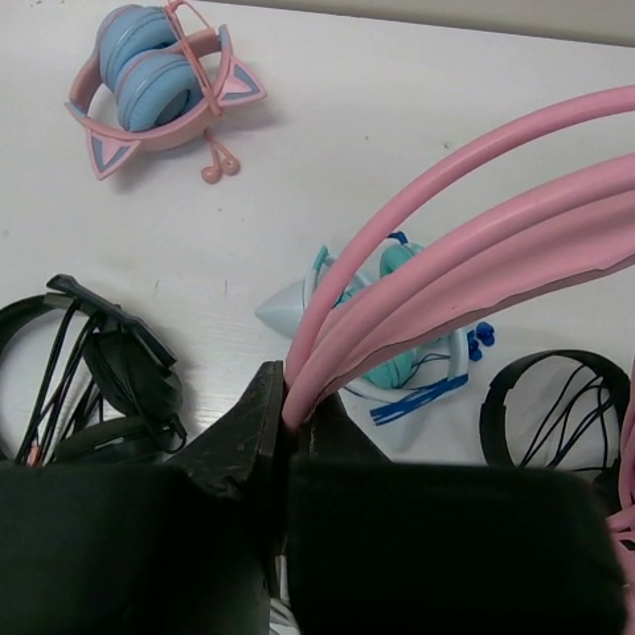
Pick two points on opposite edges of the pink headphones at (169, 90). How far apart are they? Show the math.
True size ≈ 17.7 cm
Endpoints: (72, 87), (265, 94)
Size in the image = √((265 − 72)² + (94 − 87)²) = 193 px
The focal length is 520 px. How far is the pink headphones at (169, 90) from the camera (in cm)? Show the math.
Distance = focal length × true size / size in the image = 520 × 17.7 / 193 = 47.7 cm
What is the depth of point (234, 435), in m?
0.093
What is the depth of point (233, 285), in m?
0.485
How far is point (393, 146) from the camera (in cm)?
52.5
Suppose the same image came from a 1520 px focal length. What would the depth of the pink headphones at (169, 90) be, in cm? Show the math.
Distance = focal length × true size / size in the image = 1520 × 17.7 / 193 = 139.4 cm
